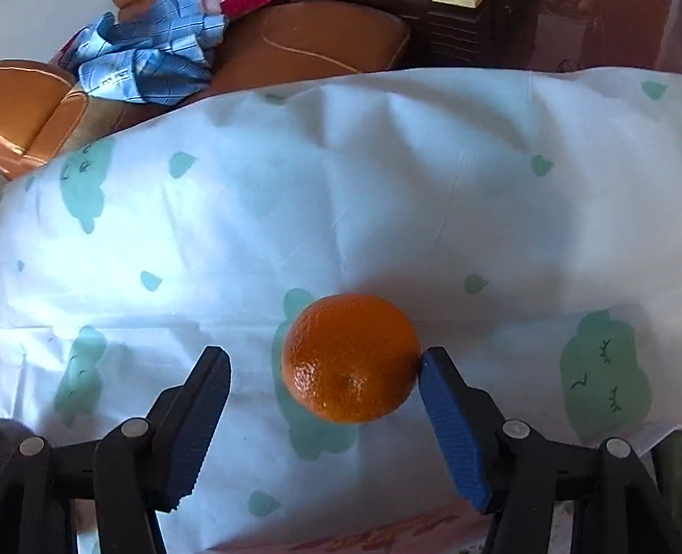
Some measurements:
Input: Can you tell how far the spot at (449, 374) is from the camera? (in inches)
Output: Approximately 3.9 inches.
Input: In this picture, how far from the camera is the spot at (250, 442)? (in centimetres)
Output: Close to 14.8 centimetres.
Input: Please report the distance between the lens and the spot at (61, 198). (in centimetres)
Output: Close to 15.9 centimetres.
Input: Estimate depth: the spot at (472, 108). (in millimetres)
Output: It's roughly 123 millimetres from the lens.
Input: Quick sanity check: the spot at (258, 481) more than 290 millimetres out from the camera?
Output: No
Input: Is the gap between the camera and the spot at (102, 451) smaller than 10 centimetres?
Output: Yes
